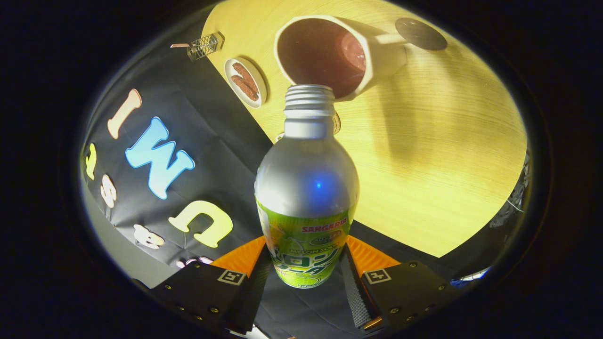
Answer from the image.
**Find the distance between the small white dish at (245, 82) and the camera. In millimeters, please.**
around 316 mm

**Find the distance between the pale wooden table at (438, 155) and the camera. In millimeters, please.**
around 165 mm

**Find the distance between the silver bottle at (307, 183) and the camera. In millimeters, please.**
around 72 mm

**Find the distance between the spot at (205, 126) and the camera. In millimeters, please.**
around 529 mm

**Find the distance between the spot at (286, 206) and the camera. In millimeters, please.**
around 74 mm

